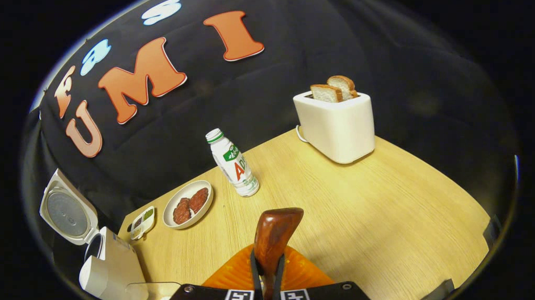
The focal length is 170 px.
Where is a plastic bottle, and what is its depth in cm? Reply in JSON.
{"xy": [235, 162], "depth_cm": 35.6}
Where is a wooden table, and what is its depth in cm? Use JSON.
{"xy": [374, 210], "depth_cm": 24.0}
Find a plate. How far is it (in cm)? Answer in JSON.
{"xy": [177, 201], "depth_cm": 52.6}
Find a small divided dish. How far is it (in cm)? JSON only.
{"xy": [142, 223], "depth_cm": 50.4}
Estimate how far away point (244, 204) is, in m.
0.406
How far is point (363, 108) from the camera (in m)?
0.259
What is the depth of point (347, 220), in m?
0.251
